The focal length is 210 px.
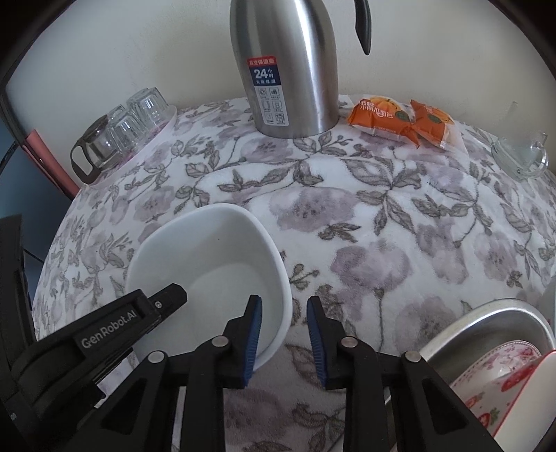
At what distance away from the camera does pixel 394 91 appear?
283 millimetres

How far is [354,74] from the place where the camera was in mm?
281

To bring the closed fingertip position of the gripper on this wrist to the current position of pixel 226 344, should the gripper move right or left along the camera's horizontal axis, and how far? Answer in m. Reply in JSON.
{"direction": "left", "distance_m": 0.022}

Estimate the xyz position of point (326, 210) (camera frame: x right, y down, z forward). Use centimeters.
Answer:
(4.1, -3.1, 19.2)

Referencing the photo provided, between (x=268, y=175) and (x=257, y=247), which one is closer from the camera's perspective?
(x=257, y=247)

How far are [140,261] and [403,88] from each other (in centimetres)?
47.2

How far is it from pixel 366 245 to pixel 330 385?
0.435 feet

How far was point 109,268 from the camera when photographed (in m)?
0.21

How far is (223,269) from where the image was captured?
18.0 cm

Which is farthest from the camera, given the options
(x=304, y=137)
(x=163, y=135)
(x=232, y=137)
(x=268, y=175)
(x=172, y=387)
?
(x=163, y=135)

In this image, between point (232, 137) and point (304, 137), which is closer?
point (304, 137)

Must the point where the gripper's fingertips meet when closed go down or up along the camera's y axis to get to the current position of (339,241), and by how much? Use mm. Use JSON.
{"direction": "up", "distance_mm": 39}

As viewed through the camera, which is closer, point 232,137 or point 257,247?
point 257,247

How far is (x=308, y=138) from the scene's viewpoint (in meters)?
0.25

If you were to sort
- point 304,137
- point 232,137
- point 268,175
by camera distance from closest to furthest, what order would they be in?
point 268,175, point 304,137, point 232,137

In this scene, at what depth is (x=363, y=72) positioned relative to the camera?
0.891 feet

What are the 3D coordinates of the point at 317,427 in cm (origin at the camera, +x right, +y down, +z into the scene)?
(2.6, 13.3, 11.2)

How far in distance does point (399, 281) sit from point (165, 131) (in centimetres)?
45.1

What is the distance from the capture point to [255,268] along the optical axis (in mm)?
173

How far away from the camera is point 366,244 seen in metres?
0.17

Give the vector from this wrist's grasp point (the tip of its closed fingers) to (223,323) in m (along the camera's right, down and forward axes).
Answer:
(-0.048, 0.027, 0.031)

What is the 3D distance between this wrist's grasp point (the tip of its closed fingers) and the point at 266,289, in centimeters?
3.7

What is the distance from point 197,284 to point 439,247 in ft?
0.73

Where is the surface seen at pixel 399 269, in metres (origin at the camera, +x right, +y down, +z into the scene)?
(0.097, 0.020, 0.157)

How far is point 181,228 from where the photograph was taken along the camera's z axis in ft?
0.46

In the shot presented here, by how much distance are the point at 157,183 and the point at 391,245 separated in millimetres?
306

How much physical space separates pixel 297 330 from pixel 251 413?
0.08 meters
